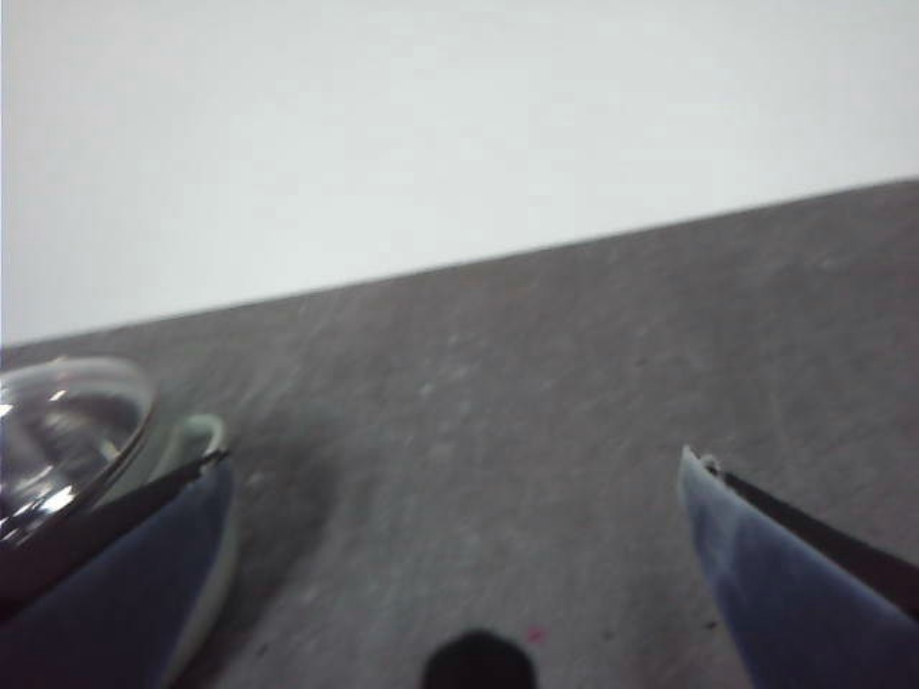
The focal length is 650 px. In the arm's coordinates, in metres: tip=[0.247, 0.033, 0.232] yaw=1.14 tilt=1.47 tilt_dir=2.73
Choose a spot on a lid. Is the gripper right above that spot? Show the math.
Lid: at (75, 415)
Spot straight below the gripper: below the image
Offset right in the image ~ -0.281 m
Offset up in the image ~ 0.245 m
Image right, in the arm's axes = (cos(yaw), sin(yaw)) = (cos(1.14), sin(1.14)) = (0.418, 0.909)
Image up, in the arm's axes = (-sin(yaw), cos(yaw)) = (-0.909, 0.418)
Move = offset right * image right + offset up * image up = -0.281 * (0.418, 0.909) + 0.245 * (-0.909, 0.418) = (-0.340, -0.153) m
New position = tip + move = (0.247, 0.033) + (-0.340, -0.153) = (-0.093, -0.120) m
Length of the move = sqrt((-0.340)**2 + (-0.153)**2) = 0.373 m
Lined up (within 0.02 m)? 0.373 >= 0.02, so no
